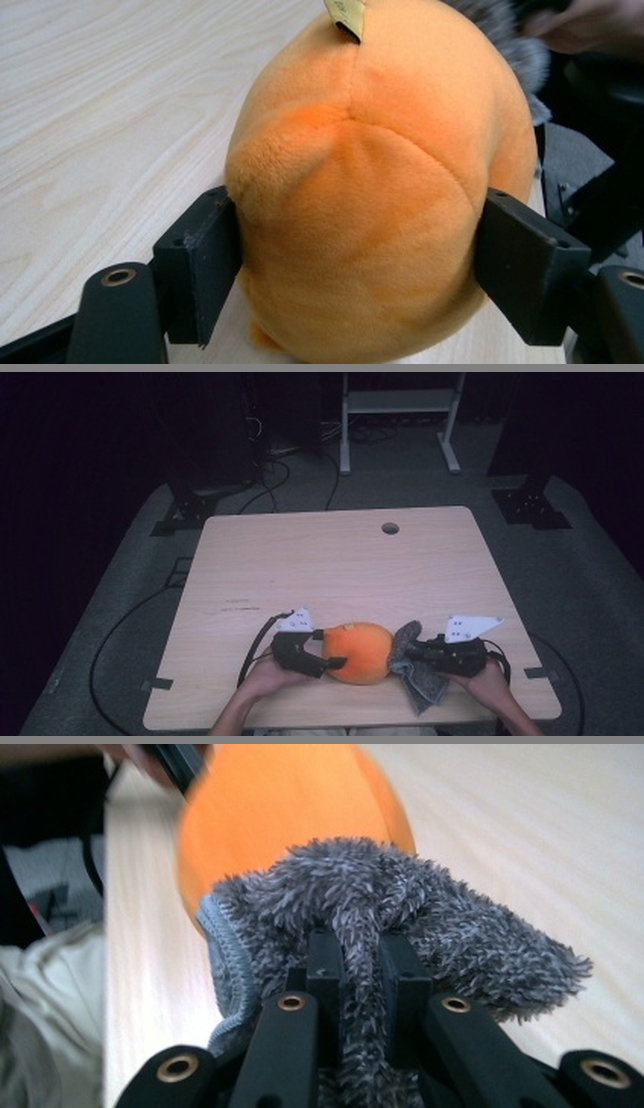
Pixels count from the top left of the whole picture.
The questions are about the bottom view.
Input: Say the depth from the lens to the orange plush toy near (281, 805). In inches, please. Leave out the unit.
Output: 5.6
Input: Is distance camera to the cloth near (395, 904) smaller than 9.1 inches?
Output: Yes
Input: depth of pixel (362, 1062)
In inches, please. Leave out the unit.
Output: 3.1
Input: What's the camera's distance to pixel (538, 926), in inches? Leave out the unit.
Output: 7.8
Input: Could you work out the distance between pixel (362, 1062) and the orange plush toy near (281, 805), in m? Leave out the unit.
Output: 0.110
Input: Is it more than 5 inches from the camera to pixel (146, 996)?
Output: Yes
